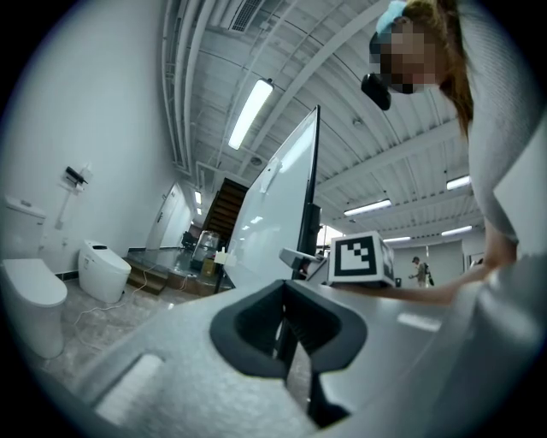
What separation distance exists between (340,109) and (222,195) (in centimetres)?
317.9

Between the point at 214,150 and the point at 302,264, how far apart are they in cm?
286.8

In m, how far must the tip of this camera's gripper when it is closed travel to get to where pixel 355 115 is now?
1.959

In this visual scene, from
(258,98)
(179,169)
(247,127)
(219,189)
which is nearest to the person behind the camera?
(258,98)

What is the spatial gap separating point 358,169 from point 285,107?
150.1 cm

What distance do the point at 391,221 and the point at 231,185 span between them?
15.681ft

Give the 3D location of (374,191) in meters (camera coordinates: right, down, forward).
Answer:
(2.108, -0.571, 2.375)

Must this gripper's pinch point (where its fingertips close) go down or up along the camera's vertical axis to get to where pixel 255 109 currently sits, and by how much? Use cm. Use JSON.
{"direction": "up", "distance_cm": 126.0}

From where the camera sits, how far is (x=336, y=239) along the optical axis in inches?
6.86

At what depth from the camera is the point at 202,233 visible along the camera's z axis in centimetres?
305.7

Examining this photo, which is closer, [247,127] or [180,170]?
[247,127]

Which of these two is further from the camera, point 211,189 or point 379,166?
point 211,189

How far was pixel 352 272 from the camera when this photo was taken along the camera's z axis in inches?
5.46

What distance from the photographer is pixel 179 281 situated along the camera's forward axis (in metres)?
1.838

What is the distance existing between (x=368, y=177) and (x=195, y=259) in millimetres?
4208

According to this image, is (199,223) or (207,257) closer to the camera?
(207,257)

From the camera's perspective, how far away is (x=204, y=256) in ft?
9.463

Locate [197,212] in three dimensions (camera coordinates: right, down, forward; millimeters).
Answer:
(-2976, -187, 4395)

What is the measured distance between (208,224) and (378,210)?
15.618 feet

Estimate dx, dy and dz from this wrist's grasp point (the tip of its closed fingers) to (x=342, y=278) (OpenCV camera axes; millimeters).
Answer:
(73, 22, 32)

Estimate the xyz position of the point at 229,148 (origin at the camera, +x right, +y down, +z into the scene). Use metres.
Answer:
(-0.908, -1.319, 2.204)

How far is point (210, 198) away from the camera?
3989mm

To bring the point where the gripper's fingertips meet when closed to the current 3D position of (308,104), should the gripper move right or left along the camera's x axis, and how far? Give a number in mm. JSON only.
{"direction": "right", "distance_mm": 369}

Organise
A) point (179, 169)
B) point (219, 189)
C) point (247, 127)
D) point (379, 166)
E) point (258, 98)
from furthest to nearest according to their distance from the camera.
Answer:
point (219, 189) → point (179, 169) → point (379, 166) → point (247, 127) → point (258, 98)

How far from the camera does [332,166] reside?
214.9 centimetres

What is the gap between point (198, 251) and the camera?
2.876m

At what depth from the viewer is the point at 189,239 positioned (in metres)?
4.964
